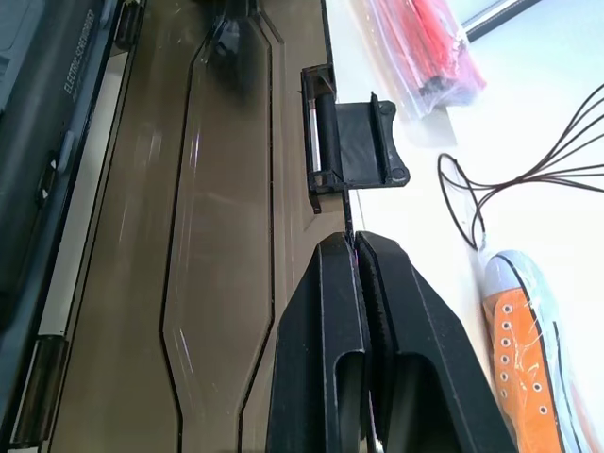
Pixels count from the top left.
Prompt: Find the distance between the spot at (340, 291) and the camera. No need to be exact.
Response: 3 inches

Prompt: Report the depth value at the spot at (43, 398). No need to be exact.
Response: 5 inches

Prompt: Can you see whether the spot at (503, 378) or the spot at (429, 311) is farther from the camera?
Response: the spot at (503, 378)

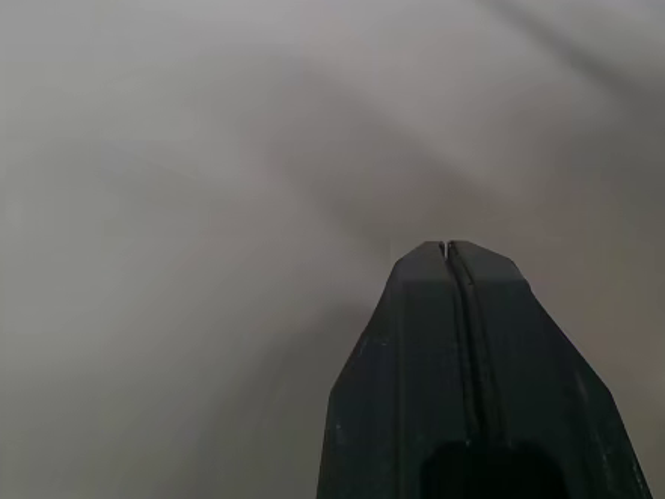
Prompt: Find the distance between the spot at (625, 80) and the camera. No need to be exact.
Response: 7 inches

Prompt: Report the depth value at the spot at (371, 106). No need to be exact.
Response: 6 inches

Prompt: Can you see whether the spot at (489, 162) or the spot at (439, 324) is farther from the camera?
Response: the spot at (489, 162)

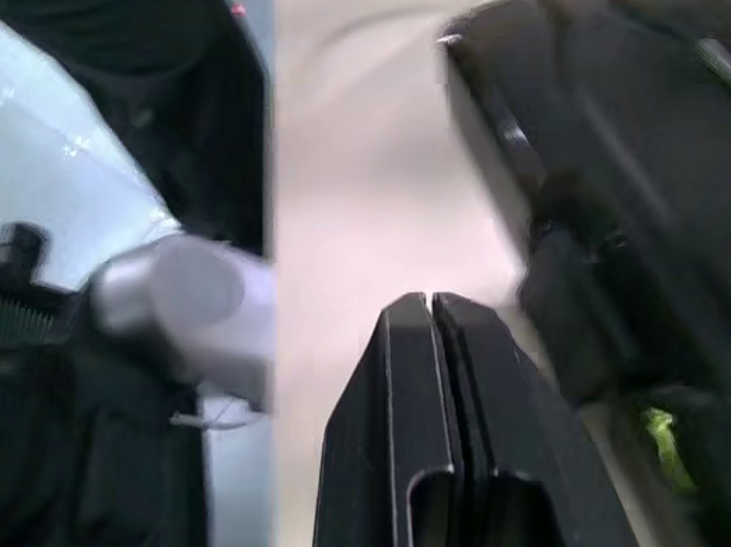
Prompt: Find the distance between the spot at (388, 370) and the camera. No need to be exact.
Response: 3 inches

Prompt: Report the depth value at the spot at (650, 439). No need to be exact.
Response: 4 inches

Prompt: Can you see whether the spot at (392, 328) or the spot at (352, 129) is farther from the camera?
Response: the spot at (352, 129)

